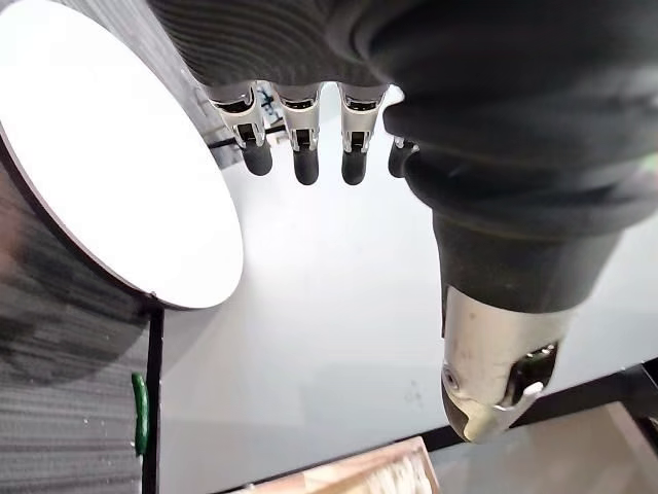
How much is the distance from the point at column 247, row 69 to the point at column 563, row 316? (in centimetres) Return JSON.
Answer: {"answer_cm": 10.5}
Along the viewing direction, how far away is the point at column 450, row 326? (in centimetres) Return JSON.
Answer: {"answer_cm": 9.6}
Tell me how far into the scene the point at column 247, row 69 sits, measured from the camera. (in centimetres) Return JSON.
Answer: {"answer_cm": 8.6}
Of the point at column 503, row 197 and the point at column 490, row 358, which sits deeper in the scene? Return JSON.
Answer: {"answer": "point at column 490, row 358"}
Need depth of the point at column 356, row 169 from the camera. (in centimetres) Return JSON.
Answer: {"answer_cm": 18.7}
What's the depth to the point at column 220, row 25? (in centimetres) Return JSON.
Answer: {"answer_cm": 7.1}
